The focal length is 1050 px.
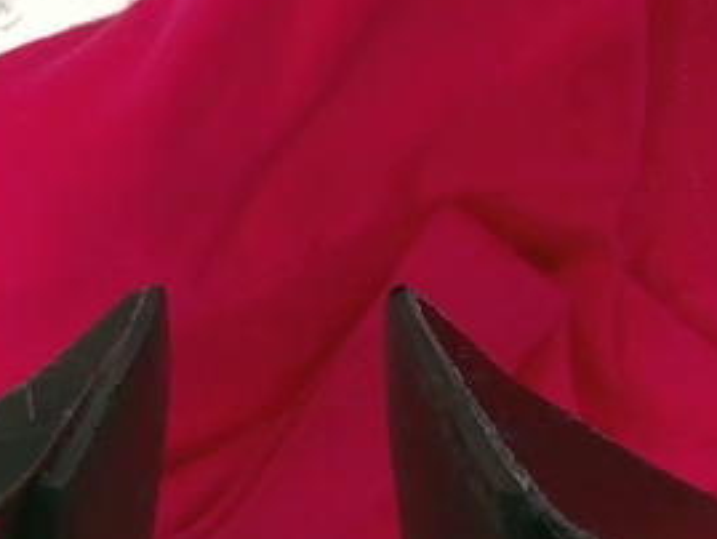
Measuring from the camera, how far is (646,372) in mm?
216

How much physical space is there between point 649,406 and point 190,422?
9.8cm

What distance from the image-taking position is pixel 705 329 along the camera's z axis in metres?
0.220

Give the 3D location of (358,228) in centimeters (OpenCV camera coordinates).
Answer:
(0.0, -0.8, 20.8)

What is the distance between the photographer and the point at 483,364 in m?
0.115

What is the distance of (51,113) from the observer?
20.8cm

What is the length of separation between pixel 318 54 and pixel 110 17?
2.19 inches

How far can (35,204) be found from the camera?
0.220 m

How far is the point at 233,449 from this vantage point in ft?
0.777

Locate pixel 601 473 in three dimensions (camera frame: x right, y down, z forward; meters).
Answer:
(0.019, 0.016, 0.085)

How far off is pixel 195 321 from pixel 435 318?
0.101 meters

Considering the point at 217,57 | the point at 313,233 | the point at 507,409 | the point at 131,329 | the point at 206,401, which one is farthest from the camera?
the point at 206,401

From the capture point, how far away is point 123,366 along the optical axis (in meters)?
0.110

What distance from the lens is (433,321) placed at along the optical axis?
0.130 meters

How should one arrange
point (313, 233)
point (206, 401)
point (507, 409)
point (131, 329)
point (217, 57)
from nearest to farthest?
point (507, 409)
point (131, 329)
point (217, 57)
point (313, 233)
point (206, 401)

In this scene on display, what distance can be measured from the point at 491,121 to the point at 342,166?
0.030 metres

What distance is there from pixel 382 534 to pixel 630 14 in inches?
5.18

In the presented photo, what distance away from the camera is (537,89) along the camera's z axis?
18.8cm

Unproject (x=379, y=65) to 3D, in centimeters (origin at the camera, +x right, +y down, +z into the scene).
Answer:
(0.4, -3.7, 19.0)

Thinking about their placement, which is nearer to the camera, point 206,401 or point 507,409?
point 507,409

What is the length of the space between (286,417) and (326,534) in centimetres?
3.0

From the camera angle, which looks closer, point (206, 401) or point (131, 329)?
point (131, 329)

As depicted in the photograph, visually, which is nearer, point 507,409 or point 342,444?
point 507,409
